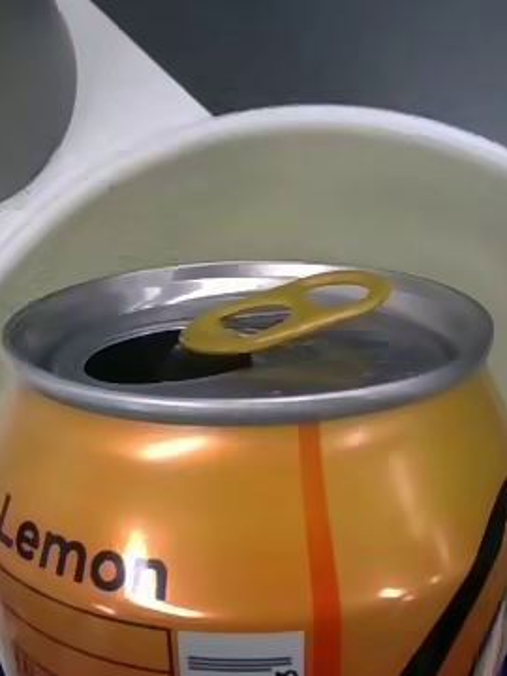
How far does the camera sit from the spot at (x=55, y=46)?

roughly 41.7 cm

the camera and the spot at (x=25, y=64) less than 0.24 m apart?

no

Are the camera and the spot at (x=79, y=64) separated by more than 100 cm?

no

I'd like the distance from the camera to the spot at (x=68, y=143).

roughly 45.3 cm

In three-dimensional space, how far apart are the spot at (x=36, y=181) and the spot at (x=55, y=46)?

roughly 7.9 cm

